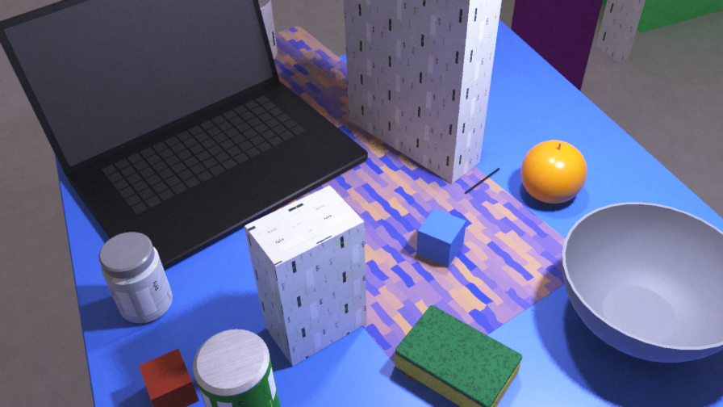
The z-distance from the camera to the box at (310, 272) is 639 millimeters.
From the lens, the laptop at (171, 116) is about 985 millimeters away.
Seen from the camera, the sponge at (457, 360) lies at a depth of 685 millimeters.
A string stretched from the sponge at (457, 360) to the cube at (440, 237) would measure 156 millimeters.
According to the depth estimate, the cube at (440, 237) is 787 millimeters from the camera.
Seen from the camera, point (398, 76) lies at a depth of 876 millimeters.
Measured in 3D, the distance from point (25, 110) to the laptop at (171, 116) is 1928 millimeters.
